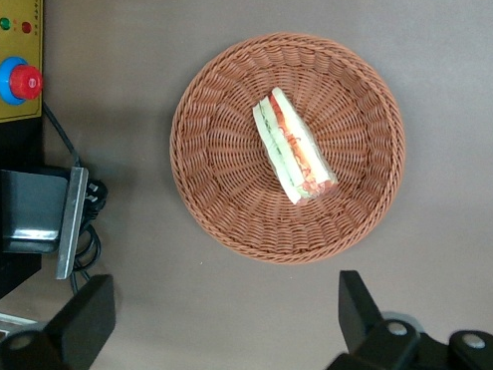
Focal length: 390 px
Input: Which of the red button at <26, 27> or the sandwich leaves more empty space between itself and the top of the image?
A. the red button B. the sandwich
Output: B. the sandwich
Input: Which half, top or bottom, does the red button at <26, 27> occupy after the frame is given a three-quarter turn anticlockwise?
A. bottom B. top
Output: B. top
Input: To shift a zoomed-in viewing window from the sandwich over to the red button at <26, 27>, would the window move right or left?
A. left B. right
Output: A. left
Input: With y growing downward, would a filter keeping objects whose y is smaller than the y of the sandwich keep the red button at <26, 27>?
A. yes B. no
Output: A. yes
